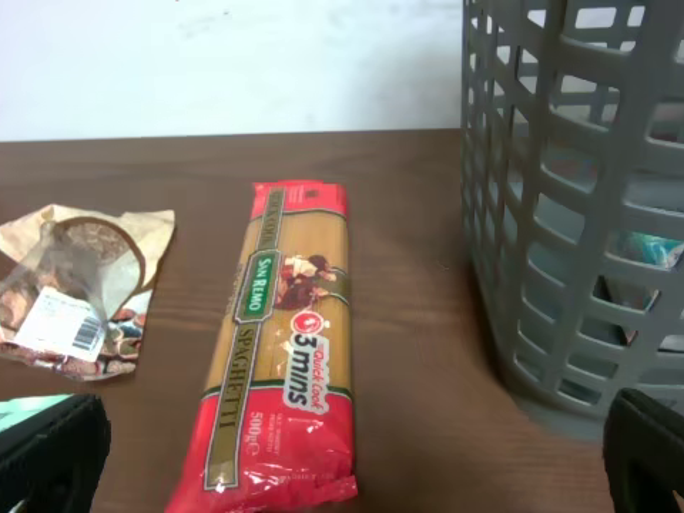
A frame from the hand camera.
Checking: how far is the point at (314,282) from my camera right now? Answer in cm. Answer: 32.2 cm
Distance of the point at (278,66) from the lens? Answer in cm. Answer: 55.9 cm
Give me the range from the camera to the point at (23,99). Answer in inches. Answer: 23.2 in
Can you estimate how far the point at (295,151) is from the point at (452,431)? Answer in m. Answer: 0.397 m
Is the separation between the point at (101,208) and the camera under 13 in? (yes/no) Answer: No
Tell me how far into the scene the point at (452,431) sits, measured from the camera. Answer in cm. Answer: 26.7 cm
